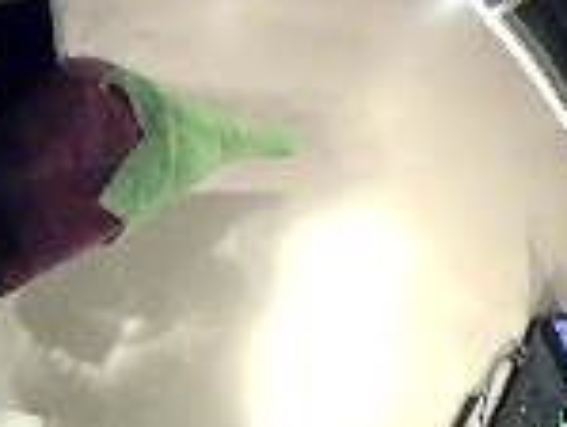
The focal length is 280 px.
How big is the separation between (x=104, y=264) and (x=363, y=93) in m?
0.28

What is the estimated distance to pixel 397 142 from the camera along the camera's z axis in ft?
0.95

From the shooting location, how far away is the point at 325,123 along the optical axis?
0.26 metres

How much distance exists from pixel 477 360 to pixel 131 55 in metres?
0.51

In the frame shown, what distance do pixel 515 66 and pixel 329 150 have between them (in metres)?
0.55

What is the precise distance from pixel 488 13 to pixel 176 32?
185.7 cm

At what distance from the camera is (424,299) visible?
27.5cm

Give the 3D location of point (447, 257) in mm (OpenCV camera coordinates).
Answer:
(190, 51, 296)

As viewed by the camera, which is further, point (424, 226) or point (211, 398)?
point (424, 226)

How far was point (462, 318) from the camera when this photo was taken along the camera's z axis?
0.962 ft

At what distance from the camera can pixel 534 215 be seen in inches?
15.56

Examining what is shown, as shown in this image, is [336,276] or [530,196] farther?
[530,196]

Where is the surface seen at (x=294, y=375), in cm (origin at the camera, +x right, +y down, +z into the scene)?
(0.5, 13.3, 21.7)

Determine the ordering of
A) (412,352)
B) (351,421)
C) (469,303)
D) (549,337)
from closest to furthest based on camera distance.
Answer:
(351,421)
(412,352)
(469,303)
(549,337)

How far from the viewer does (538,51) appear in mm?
1408

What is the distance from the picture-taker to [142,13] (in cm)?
21.2

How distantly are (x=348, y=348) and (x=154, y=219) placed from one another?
0.19 metres

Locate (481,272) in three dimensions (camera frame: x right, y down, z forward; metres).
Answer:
(0.260, 0.078, 0.316)

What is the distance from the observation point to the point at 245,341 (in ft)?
0.69

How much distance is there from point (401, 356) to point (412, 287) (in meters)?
0.07

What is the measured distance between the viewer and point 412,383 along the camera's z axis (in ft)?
0.84

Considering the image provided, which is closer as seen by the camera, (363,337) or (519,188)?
(363,337)

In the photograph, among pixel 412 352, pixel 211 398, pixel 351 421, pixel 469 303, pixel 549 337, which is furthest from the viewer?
pixel 549 337
